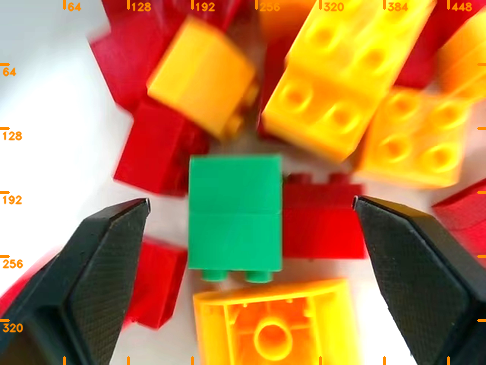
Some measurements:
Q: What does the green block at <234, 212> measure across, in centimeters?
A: 3.1 cm
